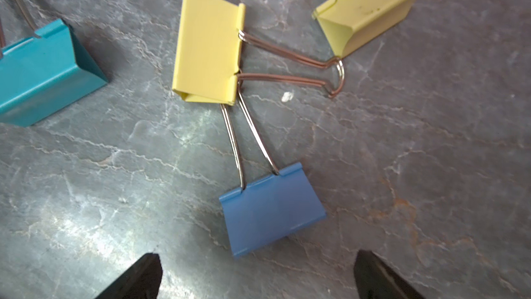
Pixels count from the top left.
Q1. The yellow clip at column 208, row 44 right of the gripper? (Y/N)
A1. N

Q2. The teal clip at column 34, row 78 right of the gripper? (Y/N)
A2. N

Q3. Q: lateral offset of the blue clip at column 272, row 209 from the end effector's fingertips. Use centimeters.
A3. Right: 0.9 centimetres

